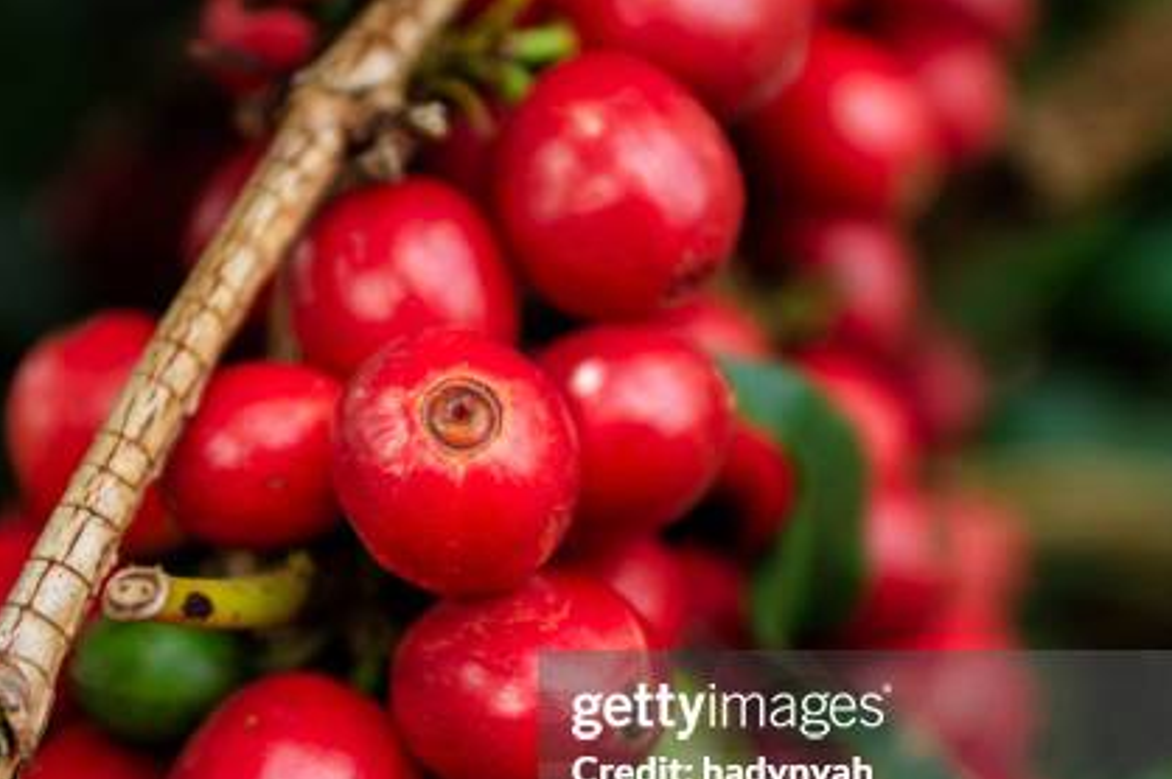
Out of the green unripe coffee berry @ [155, 676] and the green leaf @ [820, 505], closest to the camera is the green unripe coffee berry.
